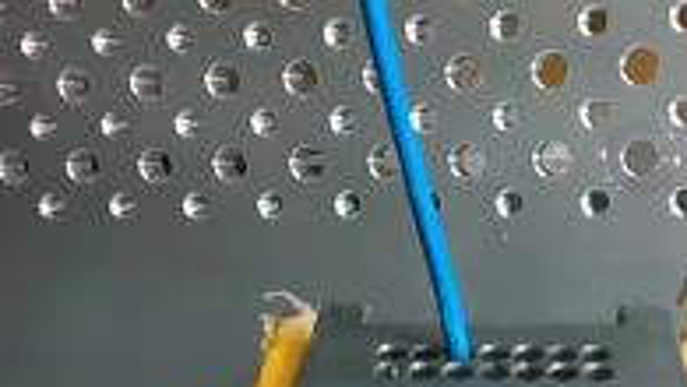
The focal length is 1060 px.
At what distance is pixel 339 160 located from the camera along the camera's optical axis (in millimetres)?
281

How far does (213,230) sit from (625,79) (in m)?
0.117

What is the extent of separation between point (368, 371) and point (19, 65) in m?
0.224

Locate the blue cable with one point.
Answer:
[392, 89]

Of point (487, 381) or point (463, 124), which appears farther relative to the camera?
point (463, 124)

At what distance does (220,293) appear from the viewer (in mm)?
295

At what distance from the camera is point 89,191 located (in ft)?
1.006

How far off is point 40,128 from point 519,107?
0.445 ft

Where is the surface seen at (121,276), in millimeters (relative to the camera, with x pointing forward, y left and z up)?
(305, 61, -23)

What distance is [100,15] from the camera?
301mm

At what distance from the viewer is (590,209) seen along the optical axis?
0.261m

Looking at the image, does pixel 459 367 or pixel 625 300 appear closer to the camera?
pixel 459 367

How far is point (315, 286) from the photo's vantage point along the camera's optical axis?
0.285 meters

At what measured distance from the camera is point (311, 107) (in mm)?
282

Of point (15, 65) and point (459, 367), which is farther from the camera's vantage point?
point (15, 65)

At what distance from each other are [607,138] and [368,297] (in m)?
0.075

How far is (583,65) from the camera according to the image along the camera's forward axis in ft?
0.841

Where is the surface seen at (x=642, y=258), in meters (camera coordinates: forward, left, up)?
(0.254, -0.073, -0.015)
